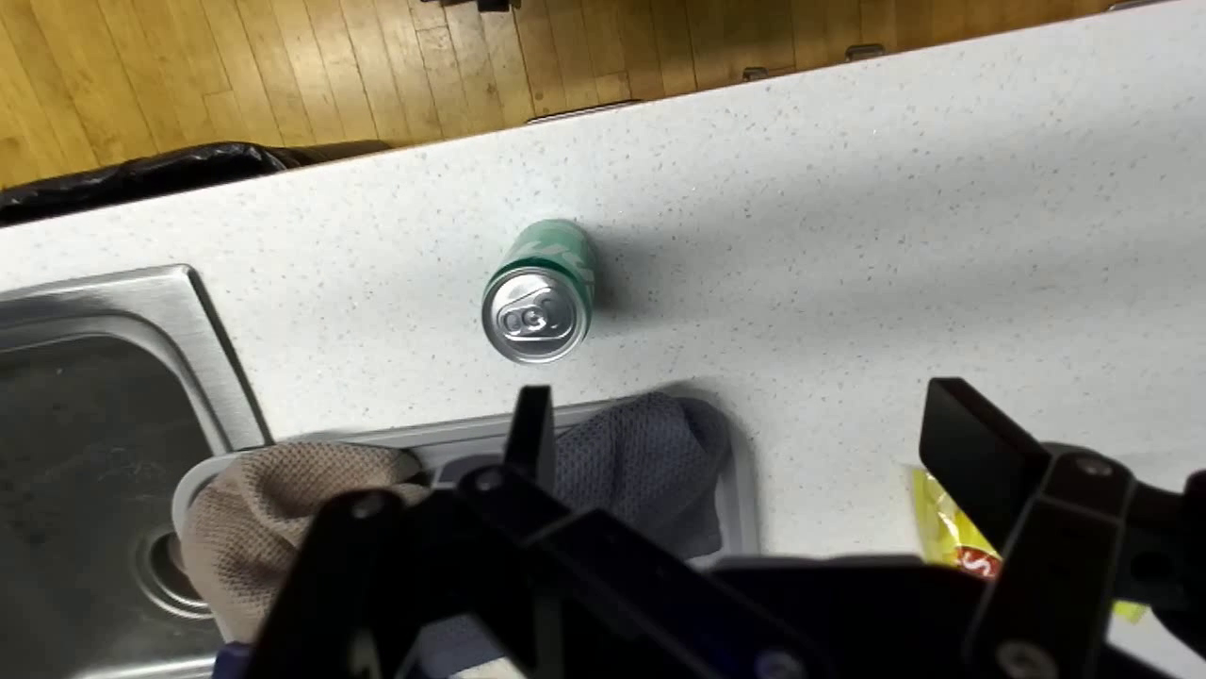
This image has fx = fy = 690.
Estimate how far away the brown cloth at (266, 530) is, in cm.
45.5
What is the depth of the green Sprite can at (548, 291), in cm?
34.8
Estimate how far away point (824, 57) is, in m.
1.244
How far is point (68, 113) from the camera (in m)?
1.266
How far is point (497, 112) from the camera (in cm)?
127.9
